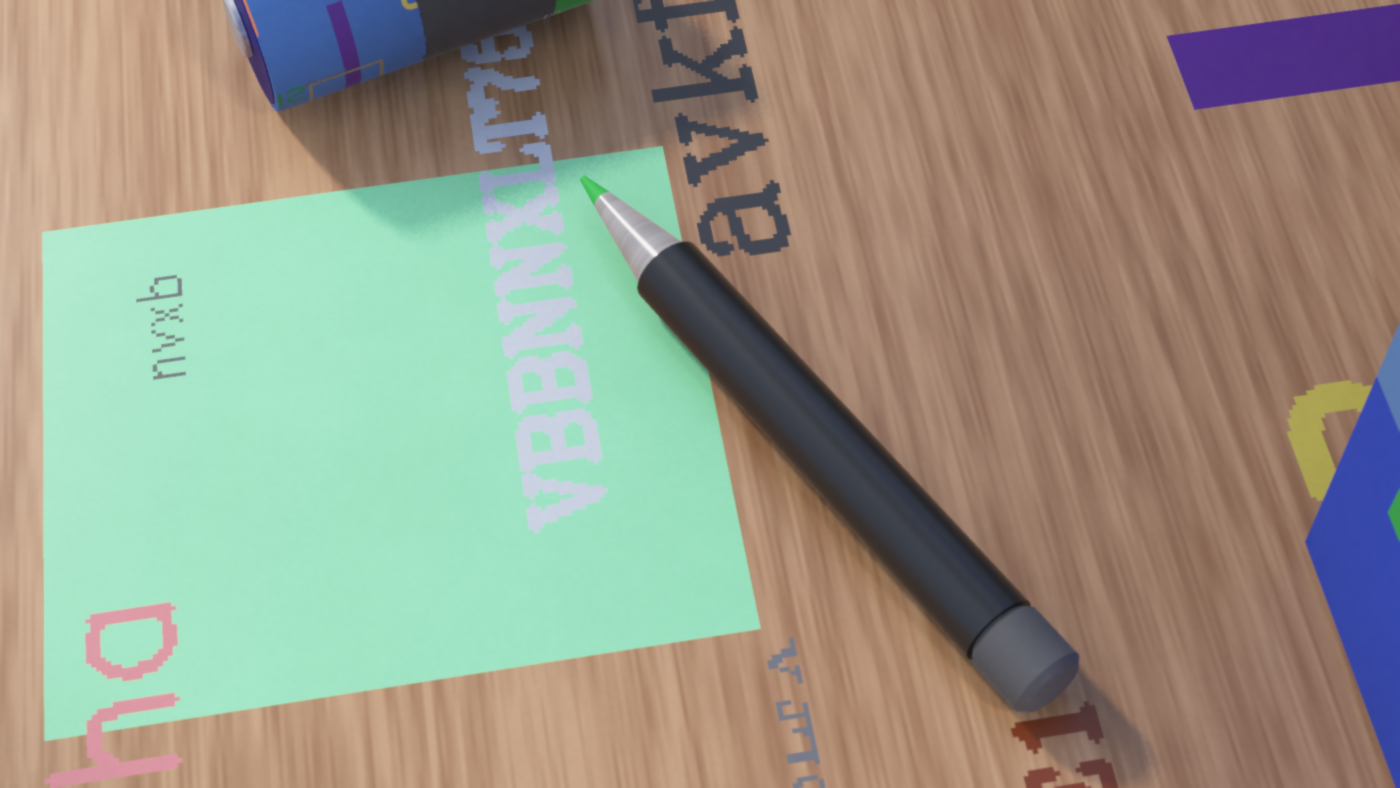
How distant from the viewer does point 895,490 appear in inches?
10.60

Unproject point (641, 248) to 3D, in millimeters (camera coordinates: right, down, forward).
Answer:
(-8, -19, 292)

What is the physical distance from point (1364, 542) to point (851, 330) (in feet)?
0.242

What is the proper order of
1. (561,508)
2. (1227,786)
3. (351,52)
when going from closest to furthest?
(1227,786), (561,508), (351,52)

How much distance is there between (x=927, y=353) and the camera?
0.960 feet

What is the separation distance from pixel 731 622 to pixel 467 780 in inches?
1.47

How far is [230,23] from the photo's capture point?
311mm

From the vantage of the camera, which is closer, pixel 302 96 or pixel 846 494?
pixel 846 494

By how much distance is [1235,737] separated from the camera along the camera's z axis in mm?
262

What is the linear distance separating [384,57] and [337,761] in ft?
0.333

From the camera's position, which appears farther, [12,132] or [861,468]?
[12,132]

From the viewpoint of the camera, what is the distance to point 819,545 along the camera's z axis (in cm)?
27.7

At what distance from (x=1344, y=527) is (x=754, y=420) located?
7.3 centimetres

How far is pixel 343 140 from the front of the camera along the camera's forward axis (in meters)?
0.314

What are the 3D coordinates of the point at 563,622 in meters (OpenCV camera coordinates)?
(-0.017, 0.028, 0.271)

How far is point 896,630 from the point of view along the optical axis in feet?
0.886

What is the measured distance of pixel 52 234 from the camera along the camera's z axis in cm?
30.6
